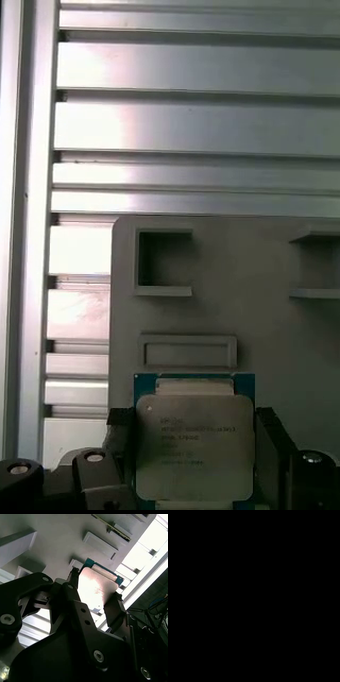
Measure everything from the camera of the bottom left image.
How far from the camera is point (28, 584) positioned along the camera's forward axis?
9.3 centimetres

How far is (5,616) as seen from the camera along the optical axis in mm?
64

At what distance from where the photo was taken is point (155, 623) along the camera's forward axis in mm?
1037

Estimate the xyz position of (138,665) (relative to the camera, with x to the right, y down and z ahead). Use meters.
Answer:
(0.027, 0.033, 0.068)

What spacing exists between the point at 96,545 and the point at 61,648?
0.589 feet

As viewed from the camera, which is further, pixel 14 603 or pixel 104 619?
pixel 104 619

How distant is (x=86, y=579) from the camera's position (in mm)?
140

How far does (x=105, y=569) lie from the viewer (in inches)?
5.45

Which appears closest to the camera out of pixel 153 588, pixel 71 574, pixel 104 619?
pixel 71 574

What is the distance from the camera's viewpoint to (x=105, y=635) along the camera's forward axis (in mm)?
85

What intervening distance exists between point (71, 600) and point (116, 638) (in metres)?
0.038

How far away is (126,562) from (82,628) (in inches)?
7.96

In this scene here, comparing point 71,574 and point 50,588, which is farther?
point 71,574

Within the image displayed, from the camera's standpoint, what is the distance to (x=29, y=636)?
0.359 m

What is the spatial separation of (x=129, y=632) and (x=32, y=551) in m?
0.206

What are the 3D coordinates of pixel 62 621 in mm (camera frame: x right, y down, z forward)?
(-14, 15, 90)

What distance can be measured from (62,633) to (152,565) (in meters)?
0.229

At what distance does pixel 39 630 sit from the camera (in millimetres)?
345

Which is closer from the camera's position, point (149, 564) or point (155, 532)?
point (155, 532)

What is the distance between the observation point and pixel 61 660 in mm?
62

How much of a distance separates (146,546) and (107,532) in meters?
0.071

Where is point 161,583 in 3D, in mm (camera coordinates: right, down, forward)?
(662, -124, 1175)

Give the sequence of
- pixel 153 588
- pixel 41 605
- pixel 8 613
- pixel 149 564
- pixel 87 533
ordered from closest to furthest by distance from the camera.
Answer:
1. pixel 8 613
2. pixel 41 605
3. pixel 87 533
4. pixel 149 564
5. pixel 153 588
